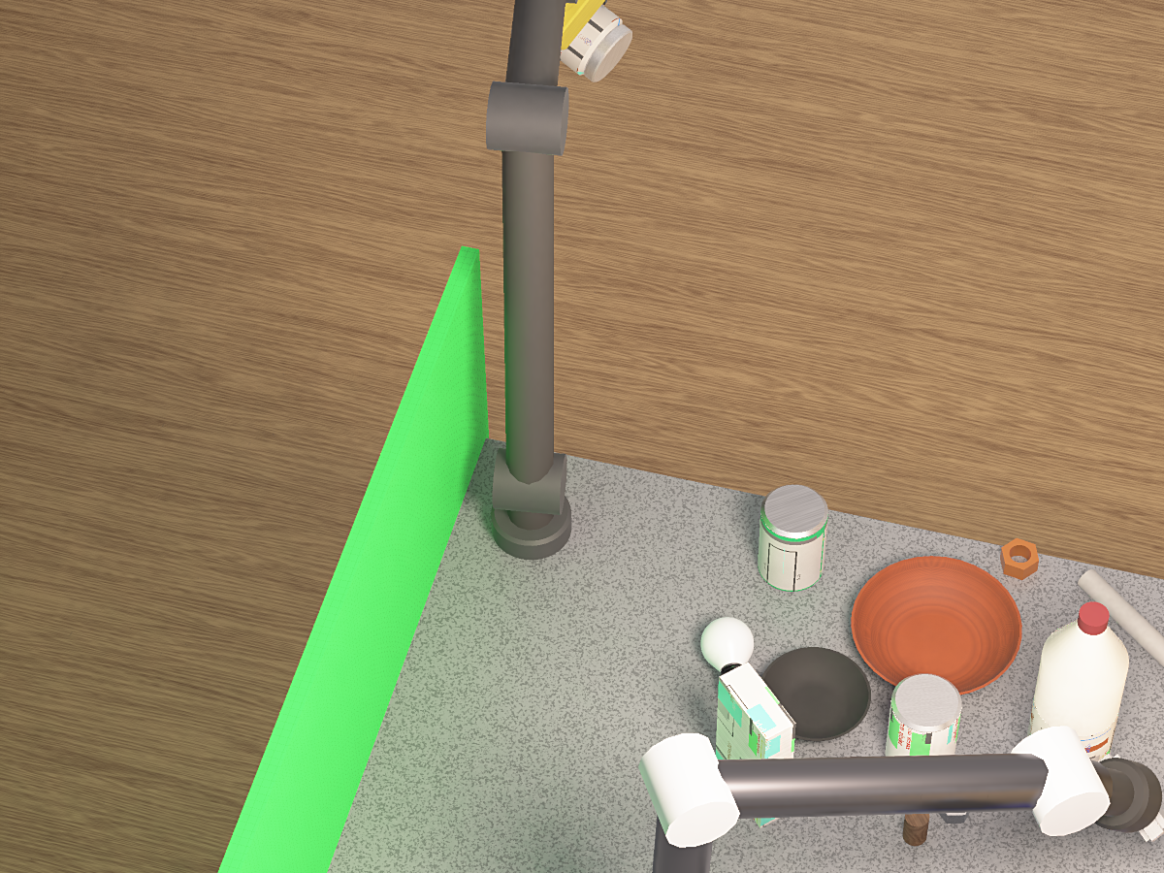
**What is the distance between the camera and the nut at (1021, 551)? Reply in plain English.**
Around 3.70m.

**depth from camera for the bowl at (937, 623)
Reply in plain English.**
Estimated at 3.65m.

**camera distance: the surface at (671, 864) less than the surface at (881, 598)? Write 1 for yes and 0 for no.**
1

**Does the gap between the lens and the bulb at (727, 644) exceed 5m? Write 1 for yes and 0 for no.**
0

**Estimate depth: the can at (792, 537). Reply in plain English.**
Maybe 3.59m.

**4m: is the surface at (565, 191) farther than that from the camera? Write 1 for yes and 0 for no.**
1

